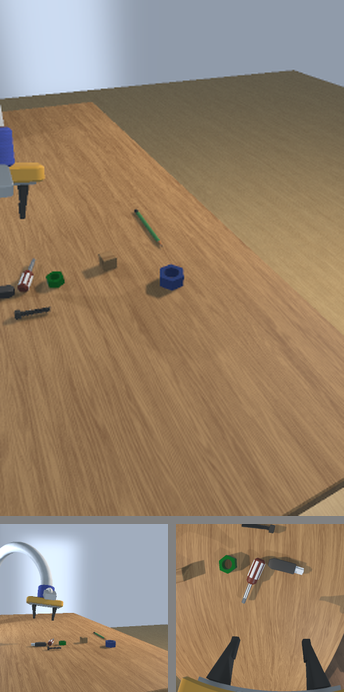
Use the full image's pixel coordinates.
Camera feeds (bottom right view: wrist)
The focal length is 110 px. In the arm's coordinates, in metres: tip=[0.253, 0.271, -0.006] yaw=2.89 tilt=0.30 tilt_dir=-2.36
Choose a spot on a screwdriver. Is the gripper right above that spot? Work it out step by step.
Screwdriver: at (253, 575)
Going straight down, the gripper lands at: (266, 606)
Error right in the image ≈ -0.018 m
Error up in the image ≈ 0.057 m
Image right, in the arm's axes = (cos(yaw), sin(yaw)) = (cos(2.89), sin(2.89)) = (-0.969, 0.249)
Image up, in the arm's axes = (-sin(yaw), cos(yaw)) = (-0.249, -0.969)
Move = error right × image right + error up × image up = -0.018 × (-0.969, 0.249) + 0.057 × (-0.249, -0.969) = (0.003, -0.060) m
Goal = tip + move = (0.253, 0.271) + (0.003, -0.060) = (0.256, 0.211) m
Length of the move = √(0.003² + (-0.060)²) = 0.060 m
Lined up (within 0.02 m)? 0.060 ≥ 0.02, so no
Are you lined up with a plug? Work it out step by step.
Plug: at (285, 566)
Going straight down, the gripper lands at: (266, 606)
Error right in the image ≈ 0.030 m
Error up in the image ≈ 0.070 m
Image right, in the arm's axes = (cos(yaw), sin(yaw)) = (cos(2.89), sin(2.89)) = (-0.969, 0.249)
Image up, in the arm's axes = (-sin(yaw), cos(yaw)) = (-0.249, -0.969)
Move = error right × image right + error up × image up = 0.030 × (-0.969, 0.249) + 0.070 × (-0.249, -0.969) = (-0.046, -0.060) m
Goal = tip + move = (0.253, 0.271) + (-0.046, -0.060) = (0.207, 0.211) m
Length of the move = √((-0.046)² + (-0.060)²) = 0.076 m
Lined up (within 0.02 m)? 0.076 ≥ 0.02, so no
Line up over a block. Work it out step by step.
Block: at (181, 574)
Going straight down, the gripper lands at: (266, 606)
Error right in the image ≈ -0.140 m
Error up in the image ≈ 0.075 m
Image right, in the arm's axes = (cos(yaw), sin(yaw)) = (cos(2.89), sin(2.89)) = (-0.969, 0.249)
Image up, in the arm's axes = (-sin(yaw), cos(yaw)) = (-0.249, -0.969)
Move = error right × image right + error up × image up = -0.140 × (-0.969, 0.249) + 0.075 × (-0.249, -0.969) = (0.117, -0.108) m
Goal = tip + move = (0.253, 0.271) + (0.117, -0.108) = (0.370, 0.163) m
Length of the move = √(0.117² + (-0.108)²) = 0.159 m
Lined up before the move (within 0.02 m)? 0.159 ≥ 0.02, so no
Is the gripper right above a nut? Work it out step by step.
Nut: at (223, 565)
Going straight down, the gripper lands at: (266, 606)
Error right in the image ≈ -0.066 m
Error up in the image ≈ 0.077 m
Image right, in the arm's axes = (cos(yaw), sin(yaw)) = (cos(2.89), sin(2.89)) = (-0.969, 0.249)
Image up, in the arm's axes = (-sin(yaw), cos(yaw)) = (-0.249, -0.969)
Move = error right × image right + error up × image up = -0.066 × (-0.969, 0.249) + 0.077 × (-0.249, -0.969) = (0.045, -0.091) m
Goal = tip + move = (0.253, 0.271) + (0.045, -0.091) = (0.298, 0.180) m
Length of the move = √(0.045² + (-0.091)²) = 0.102 m
Lined up (within 0.02 m)? 0.102 ≥ 0.02, so no
